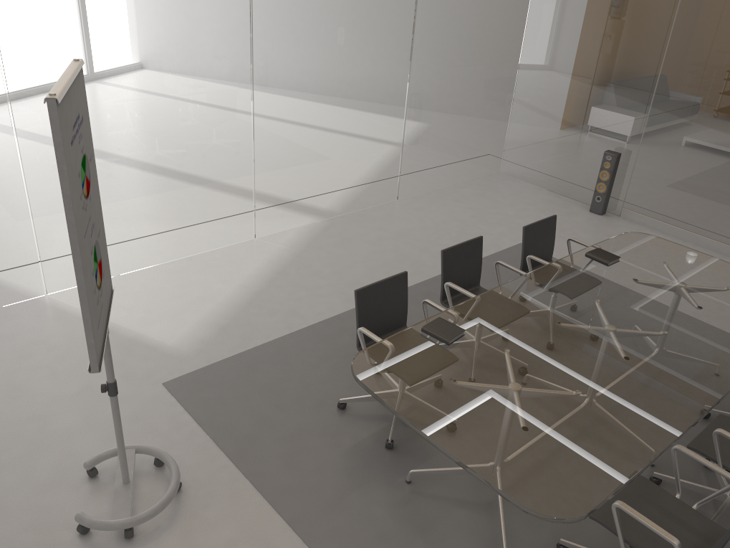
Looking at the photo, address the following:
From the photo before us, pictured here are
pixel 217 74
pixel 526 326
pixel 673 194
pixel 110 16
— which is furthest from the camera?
pixel 673 194

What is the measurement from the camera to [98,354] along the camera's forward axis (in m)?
2.50

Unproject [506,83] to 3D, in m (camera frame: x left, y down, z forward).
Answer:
(-1.70, -2.29, 7.63)

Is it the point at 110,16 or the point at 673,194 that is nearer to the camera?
the point at 110,16

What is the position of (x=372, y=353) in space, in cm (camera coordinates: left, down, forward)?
(-4, 41, 325)

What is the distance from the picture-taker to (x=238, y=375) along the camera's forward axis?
4.17 meters

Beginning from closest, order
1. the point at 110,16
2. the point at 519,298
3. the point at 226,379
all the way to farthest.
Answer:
the point at 519,298 < the point at 226,379 < the point at 110,16

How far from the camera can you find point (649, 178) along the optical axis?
680cm

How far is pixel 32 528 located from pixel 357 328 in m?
1.92

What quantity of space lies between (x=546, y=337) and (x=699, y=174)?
157 inches

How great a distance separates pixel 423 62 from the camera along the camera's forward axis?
21.6ft

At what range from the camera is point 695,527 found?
2771mm

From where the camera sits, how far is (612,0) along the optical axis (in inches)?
260

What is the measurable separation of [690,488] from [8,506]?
11.6ft

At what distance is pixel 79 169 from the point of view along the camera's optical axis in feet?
7.64

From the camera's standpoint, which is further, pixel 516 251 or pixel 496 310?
pixel 516 251

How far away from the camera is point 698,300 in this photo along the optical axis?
13.1ft

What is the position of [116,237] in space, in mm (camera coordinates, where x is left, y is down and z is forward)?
(1989, -295, 5082)

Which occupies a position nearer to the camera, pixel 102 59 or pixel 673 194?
pixel 102 59

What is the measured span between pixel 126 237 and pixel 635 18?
5395mm

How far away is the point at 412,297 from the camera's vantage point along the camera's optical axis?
524 cm

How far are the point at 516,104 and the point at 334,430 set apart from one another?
5.44 m

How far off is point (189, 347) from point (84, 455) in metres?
1.11
